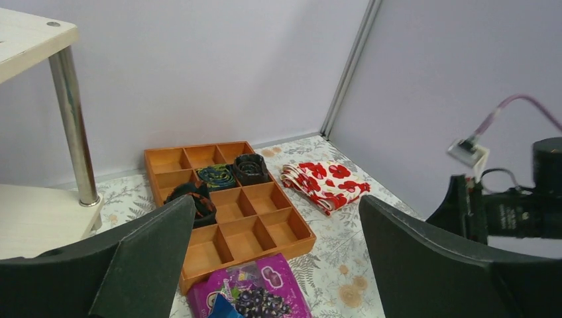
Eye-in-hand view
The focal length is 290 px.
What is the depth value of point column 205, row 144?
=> Close to 72.5 cm.
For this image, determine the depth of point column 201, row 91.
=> Its depth is about 66.0 cm.
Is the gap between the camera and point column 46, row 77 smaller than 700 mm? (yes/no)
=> Yes
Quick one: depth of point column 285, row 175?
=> 73.3 cm from the camera.
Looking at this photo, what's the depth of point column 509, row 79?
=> Maybe 62.9 cm.
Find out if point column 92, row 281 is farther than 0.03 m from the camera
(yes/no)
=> Yes
